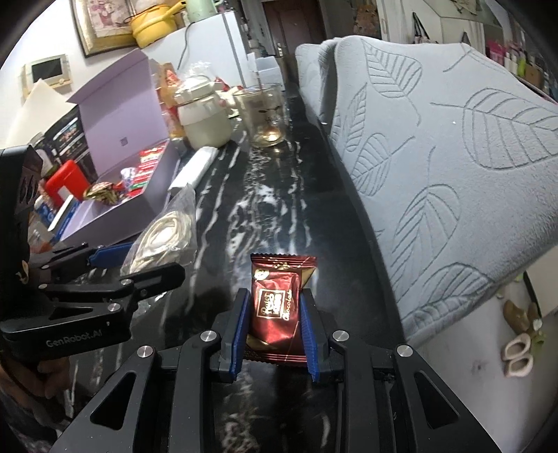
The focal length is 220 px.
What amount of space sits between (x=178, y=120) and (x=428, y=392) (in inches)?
20.51

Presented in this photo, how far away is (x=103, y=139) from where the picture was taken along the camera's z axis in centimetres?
34.7

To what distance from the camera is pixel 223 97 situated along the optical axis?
36.0cm

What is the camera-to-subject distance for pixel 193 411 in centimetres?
4.0

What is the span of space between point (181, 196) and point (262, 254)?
95 mm

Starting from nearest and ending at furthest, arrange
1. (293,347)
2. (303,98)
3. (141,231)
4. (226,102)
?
(293,347) → (141,231) → (226,102) → (303,98)

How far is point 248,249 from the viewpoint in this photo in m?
0.22

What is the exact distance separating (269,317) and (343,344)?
4.9cm

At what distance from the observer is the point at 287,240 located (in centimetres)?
21.9

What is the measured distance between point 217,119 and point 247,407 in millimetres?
439

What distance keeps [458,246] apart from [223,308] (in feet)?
0.72

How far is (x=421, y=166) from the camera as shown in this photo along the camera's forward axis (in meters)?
0.19

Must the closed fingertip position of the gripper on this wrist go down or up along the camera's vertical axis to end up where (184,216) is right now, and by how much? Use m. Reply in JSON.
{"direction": "up", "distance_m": 0.053}

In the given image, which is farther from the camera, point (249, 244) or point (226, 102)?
point (226, 102)

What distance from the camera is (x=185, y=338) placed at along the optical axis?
0.550 ft

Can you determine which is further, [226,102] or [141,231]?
[226,102]

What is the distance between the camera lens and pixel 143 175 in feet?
1.05

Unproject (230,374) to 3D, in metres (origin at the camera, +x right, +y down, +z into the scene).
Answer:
(-0.015, 0.047, 0.061)

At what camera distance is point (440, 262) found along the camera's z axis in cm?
15.5

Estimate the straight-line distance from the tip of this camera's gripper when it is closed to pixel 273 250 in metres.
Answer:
0.09

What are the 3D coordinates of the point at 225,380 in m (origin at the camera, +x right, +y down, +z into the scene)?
(-0.018, 0.051, 0.063)

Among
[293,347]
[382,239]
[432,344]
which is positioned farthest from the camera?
[382,239]

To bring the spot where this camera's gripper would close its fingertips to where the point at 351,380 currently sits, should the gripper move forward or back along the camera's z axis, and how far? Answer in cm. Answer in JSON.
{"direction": "back", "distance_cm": 7.8}

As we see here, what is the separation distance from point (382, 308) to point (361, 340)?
0.336ft

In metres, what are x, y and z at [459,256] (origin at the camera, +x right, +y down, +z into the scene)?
(0.158, 0.016, 0.134)

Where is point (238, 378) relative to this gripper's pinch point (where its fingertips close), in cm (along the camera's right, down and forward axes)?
(-2.9, 7.3, 1.0)

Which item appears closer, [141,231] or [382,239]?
[382,239]
